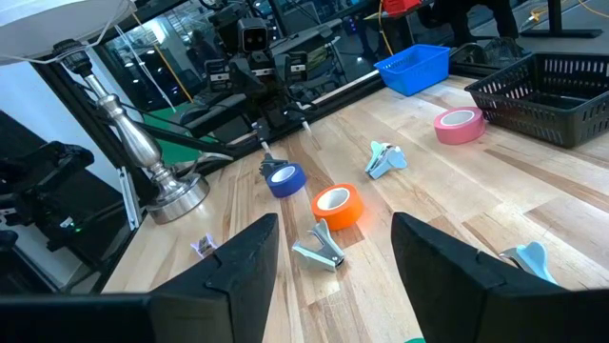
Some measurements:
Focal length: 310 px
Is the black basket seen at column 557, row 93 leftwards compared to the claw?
No.
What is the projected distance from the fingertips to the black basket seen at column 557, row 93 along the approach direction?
31.6 centimetres.
